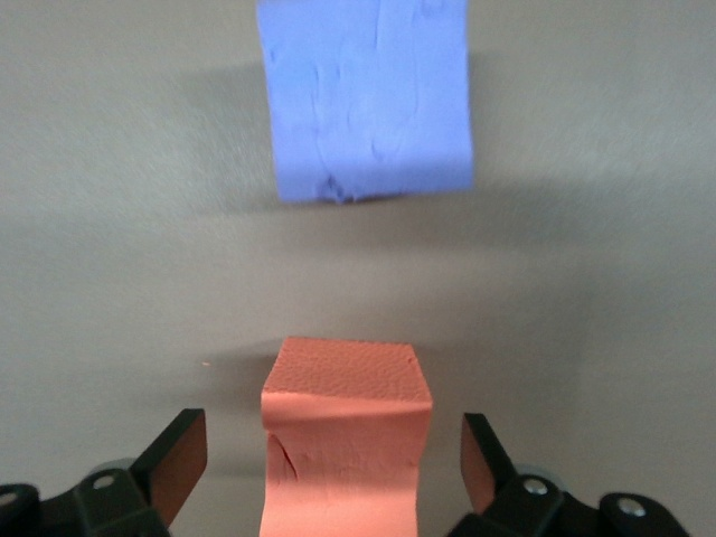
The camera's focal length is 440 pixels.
Measure the gap from the fingertips to the orange block seen at column 347, row 448. (in mm) Tell me briefly.

Distance is 17mm.

Does the purple block seen at column 364, row 95 sit on the left-hand side of the gripper in this picture?

nope

From the wrist camera's point of view, how high or low is the purple block seen at column 364, row 95 relative to the gripper's aim? (in mm) Tell me briefly.

Go 118mm up.

